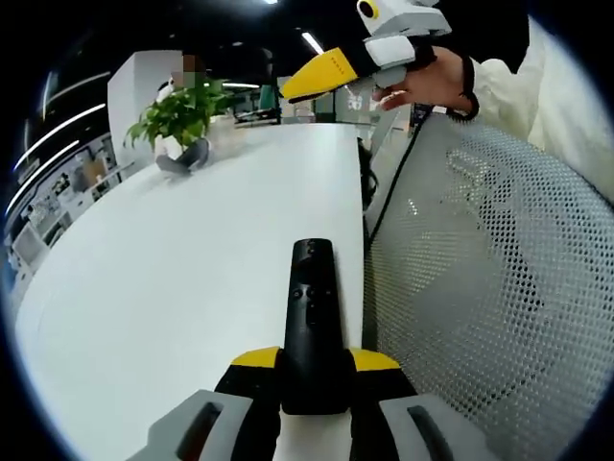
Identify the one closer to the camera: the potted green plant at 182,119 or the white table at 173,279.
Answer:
white table
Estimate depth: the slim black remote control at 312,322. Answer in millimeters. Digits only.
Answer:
113
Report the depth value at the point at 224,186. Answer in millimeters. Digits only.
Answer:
352
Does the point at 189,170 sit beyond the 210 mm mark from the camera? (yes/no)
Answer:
Yes
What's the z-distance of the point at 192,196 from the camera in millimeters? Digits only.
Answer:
332
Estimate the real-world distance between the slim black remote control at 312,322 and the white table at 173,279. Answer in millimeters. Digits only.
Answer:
162
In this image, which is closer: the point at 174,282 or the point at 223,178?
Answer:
point at 174,282
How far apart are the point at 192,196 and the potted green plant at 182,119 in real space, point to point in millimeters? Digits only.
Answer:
316
